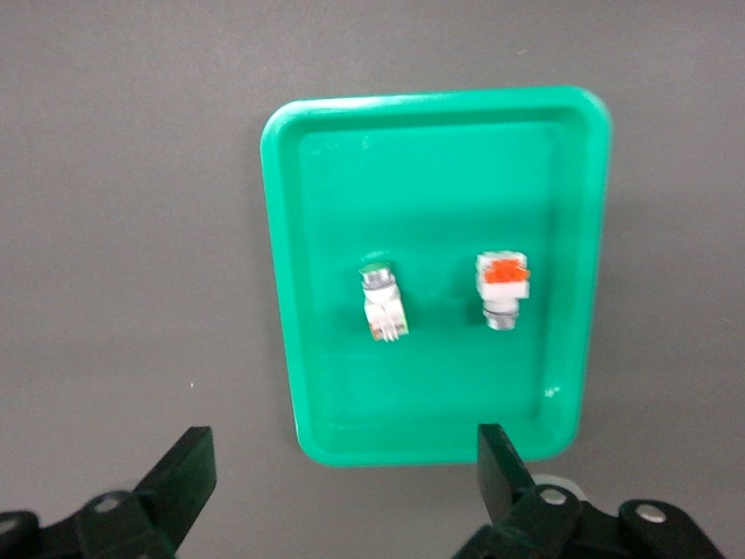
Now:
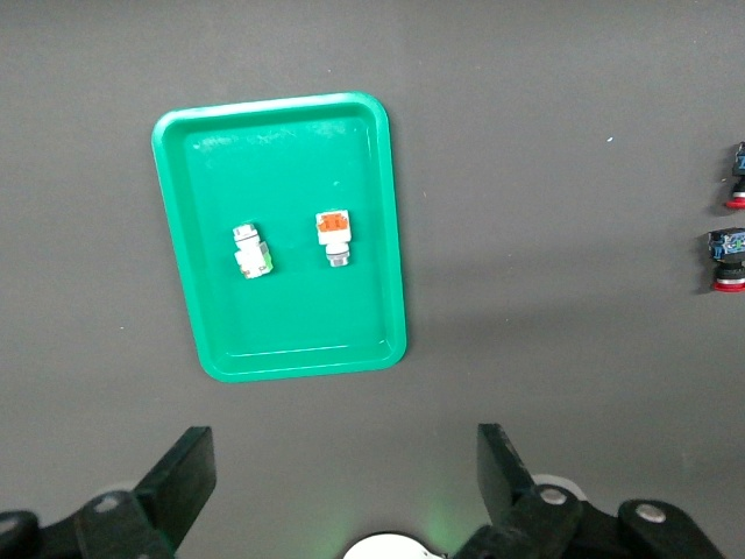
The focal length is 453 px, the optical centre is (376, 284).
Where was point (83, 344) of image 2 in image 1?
[140, 401]
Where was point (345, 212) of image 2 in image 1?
[521, 257]
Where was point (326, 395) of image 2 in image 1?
[450, 480]
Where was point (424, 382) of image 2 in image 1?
[579, 471]
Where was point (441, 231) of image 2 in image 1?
[641, 285]
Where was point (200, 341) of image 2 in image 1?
[301, 414]
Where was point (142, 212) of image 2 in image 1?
[231, 238]
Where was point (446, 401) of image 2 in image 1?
[603, 494]
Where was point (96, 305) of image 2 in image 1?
[160, 355]
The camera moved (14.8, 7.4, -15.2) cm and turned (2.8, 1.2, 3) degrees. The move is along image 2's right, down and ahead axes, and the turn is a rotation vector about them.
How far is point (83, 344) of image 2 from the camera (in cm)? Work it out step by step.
In image 1: (140, 401)
Lens distortion: small
Without the rotation = (140, 401) rotated by (-2.8, -1.2, -3) degrees = (131, 439)
Disparity in y = 439 − 344 = 95 px
Pixels from centre = 439 − 284 = 155 px
Depth = (focal length × move down − pixels from centre × move ahead) / disparity = (453 × 7.4 − 155 × (-15.2)) / 95 = (3352.2 − (-2356)) / 95 = 5708.2 / 95 = 60.1 cm
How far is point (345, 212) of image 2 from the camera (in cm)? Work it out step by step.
In image 1: (521, 257)
Lens distortion: small
Without the rotation = (521, 257) rotated by (-2.8, -1.2, -3) degrees = (509, 272)
Disparity in x = 509 − 345 = 164 px
Pixels from centre = 509 − 376 = 133 px
Depth = (focal length × move right − pixels from centre × move ahead) / disparity = (453 × 14.8 − 133 × (-15.2)) / 164 = (6704.4 − (-2021.6)) / 164 = 8726 / 164 = 53.2 cm
